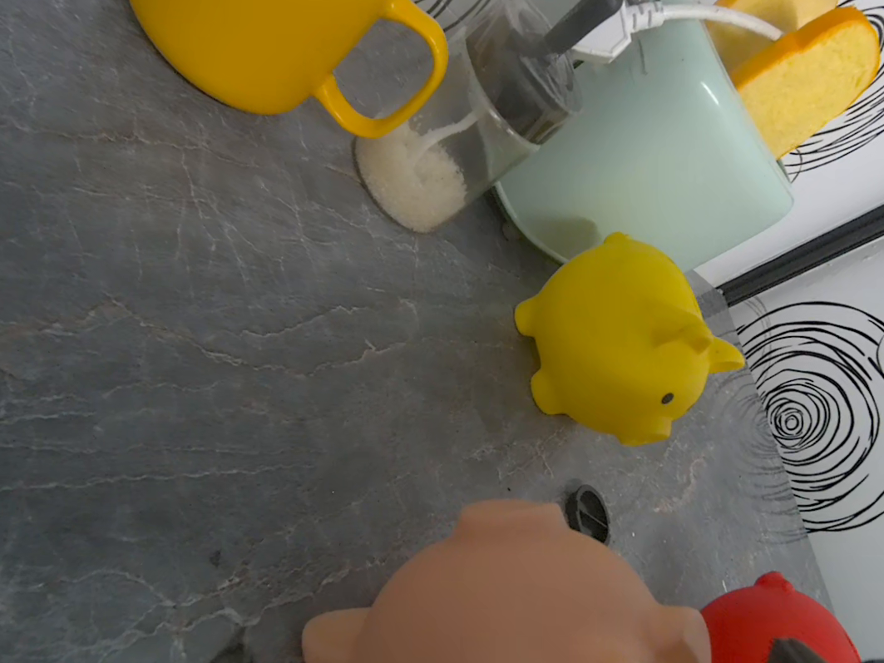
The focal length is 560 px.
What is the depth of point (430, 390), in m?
0.281
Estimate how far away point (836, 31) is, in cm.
33.2
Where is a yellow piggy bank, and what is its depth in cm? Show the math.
Pixel: (616, 339)
Opposite edges: (546, 413), (690, 286)
Size in pixels = sqrt((690 - 546)**2 + (413 - 286)**2) = 192 px
Real size ~ 11.2 cm
Depth = focal length * real size / size in pixels = 560 * 11.2 / 192 = 32.7 cm
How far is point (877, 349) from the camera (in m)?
0.776
